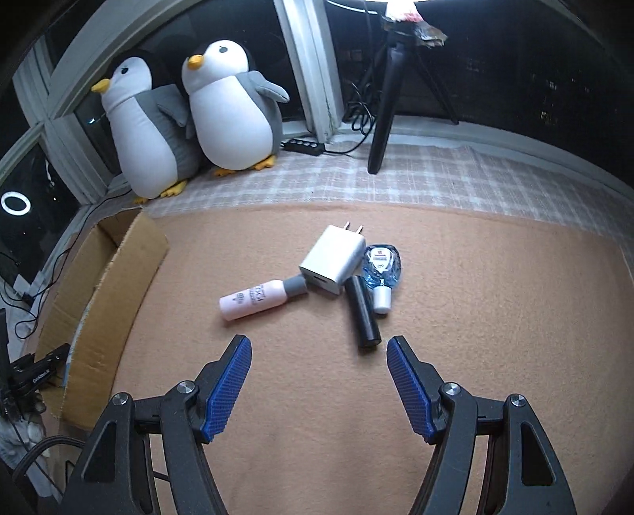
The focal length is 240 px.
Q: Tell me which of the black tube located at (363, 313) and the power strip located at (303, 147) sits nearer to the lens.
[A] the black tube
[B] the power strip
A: A
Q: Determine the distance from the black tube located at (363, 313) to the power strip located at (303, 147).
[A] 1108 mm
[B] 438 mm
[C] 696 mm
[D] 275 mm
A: D
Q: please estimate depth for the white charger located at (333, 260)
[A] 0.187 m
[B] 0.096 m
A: A
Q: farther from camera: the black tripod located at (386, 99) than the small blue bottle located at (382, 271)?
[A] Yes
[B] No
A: A
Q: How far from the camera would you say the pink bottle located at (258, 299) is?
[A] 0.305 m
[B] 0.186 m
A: B
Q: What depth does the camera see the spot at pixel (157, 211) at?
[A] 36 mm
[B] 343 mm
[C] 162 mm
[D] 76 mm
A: B
